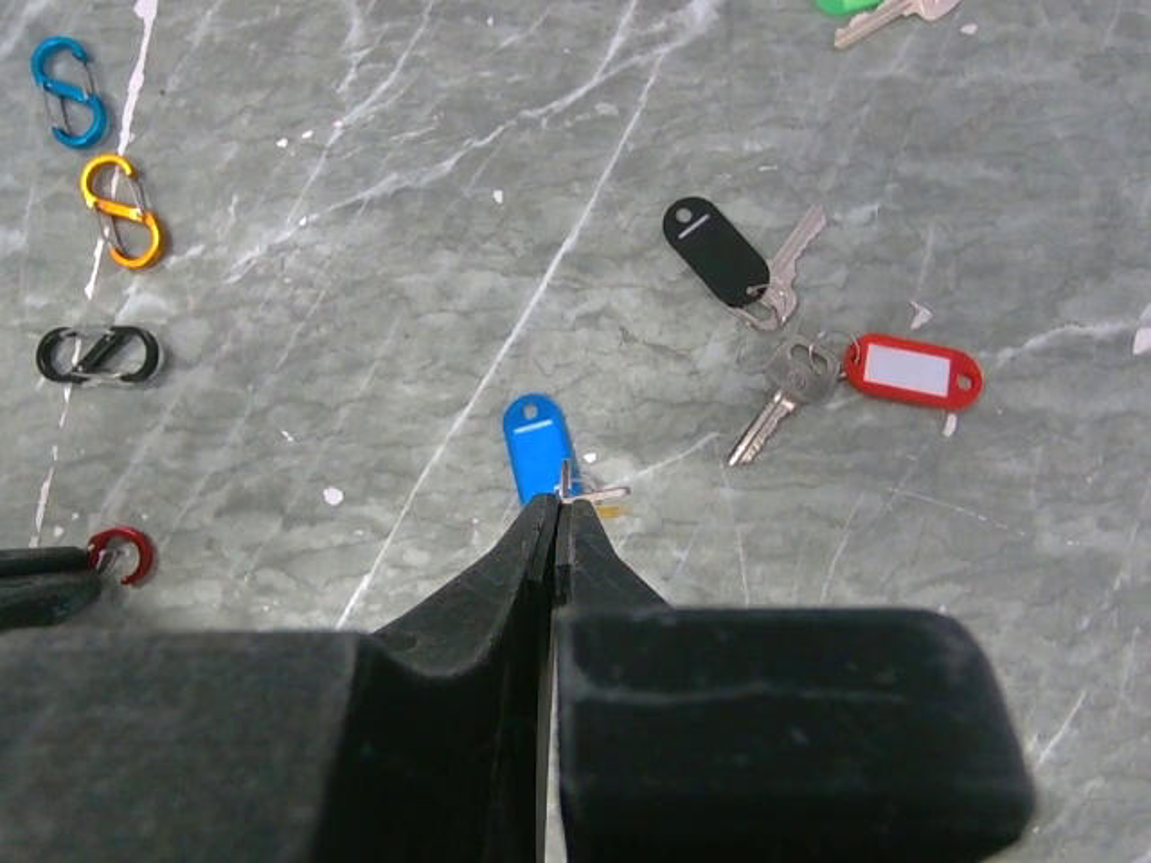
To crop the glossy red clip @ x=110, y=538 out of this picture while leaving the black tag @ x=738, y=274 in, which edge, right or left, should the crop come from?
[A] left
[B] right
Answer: A
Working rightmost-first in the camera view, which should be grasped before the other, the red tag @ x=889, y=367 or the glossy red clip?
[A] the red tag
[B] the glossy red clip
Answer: A
